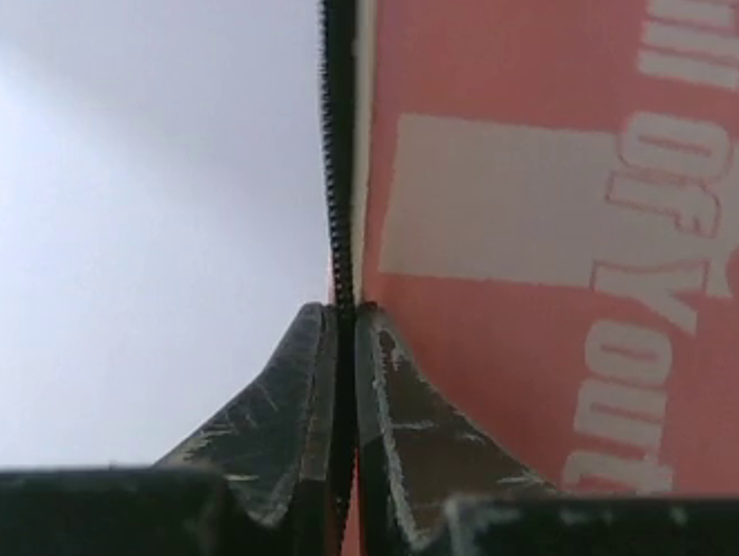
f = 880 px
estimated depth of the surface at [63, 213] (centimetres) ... 63.1
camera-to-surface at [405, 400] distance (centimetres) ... 10.0
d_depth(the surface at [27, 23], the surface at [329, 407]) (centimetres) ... 49.9
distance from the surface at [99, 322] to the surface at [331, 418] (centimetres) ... 56.4
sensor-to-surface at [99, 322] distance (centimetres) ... 62.6
